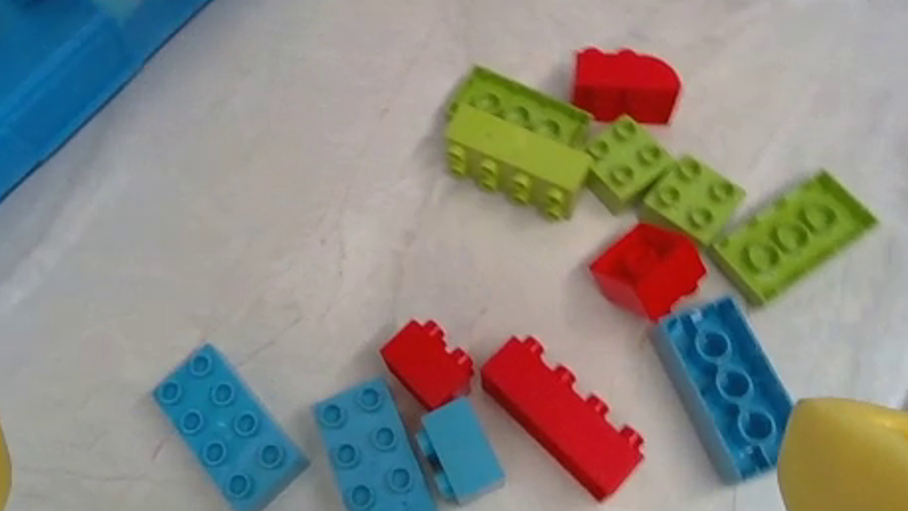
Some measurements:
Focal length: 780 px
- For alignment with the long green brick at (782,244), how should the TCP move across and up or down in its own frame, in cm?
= right by 16.7; down by 10.8
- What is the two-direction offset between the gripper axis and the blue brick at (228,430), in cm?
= left by 6.3; down by 16.5
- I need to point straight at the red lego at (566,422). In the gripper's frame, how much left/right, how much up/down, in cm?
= right by 6.6; down by 14.3
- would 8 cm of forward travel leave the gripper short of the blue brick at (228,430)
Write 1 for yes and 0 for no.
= 1
